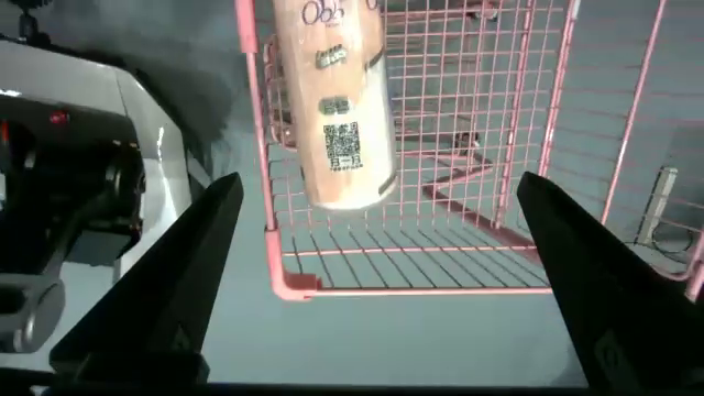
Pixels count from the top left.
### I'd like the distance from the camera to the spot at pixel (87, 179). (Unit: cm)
75.7 cm.

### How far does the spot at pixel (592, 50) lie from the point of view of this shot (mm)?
1062 mm.

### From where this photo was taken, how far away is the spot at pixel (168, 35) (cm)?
88.4 cm.

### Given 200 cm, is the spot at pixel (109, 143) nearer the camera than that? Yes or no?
Yes.

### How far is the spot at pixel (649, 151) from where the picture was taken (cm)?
133.7 cm.

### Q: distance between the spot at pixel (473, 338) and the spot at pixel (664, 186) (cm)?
95.0 cm.

